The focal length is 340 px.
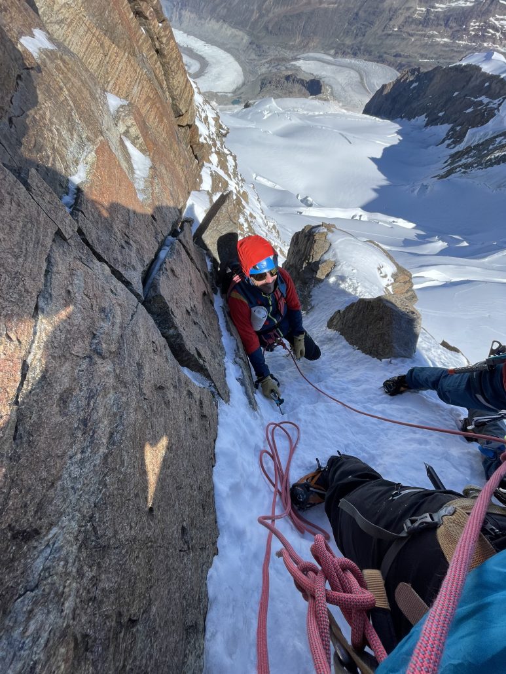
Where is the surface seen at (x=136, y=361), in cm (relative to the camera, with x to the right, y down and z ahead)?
(-61, 13, 177)

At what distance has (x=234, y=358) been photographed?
3578 mm

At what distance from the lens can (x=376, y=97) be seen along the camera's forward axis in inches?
2721

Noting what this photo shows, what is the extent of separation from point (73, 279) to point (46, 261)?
0.14m

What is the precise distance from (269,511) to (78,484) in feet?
4.80

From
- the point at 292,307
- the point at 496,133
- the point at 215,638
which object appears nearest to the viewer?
the point at 215,638

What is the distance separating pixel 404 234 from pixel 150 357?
81.9ft

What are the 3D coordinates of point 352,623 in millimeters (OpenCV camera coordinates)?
(362, 1044, 1224)

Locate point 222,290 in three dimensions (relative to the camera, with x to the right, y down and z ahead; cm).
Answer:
(-40, -61, 446)

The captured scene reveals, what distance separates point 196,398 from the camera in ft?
7.70

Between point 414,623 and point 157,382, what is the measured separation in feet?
5.01

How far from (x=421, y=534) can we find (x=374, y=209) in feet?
112

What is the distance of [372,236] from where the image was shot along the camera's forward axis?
21062 mm

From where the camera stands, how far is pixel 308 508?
98.6 inches

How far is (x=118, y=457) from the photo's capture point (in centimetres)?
143

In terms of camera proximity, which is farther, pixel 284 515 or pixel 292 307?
pixel 292 307

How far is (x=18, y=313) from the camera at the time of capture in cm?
122

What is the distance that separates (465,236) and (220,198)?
25738mm

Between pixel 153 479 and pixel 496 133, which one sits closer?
pixel 153 479

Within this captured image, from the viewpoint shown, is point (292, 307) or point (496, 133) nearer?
point (292, 307)

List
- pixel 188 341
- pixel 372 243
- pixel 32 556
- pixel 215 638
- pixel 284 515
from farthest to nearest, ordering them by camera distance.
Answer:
pixel 372 243 → pixel 188 341 → pixel 284 515 → pixel 215 638 → pixel 32 556

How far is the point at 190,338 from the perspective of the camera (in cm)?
273

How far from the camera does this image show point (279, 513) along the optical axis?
2373 mm
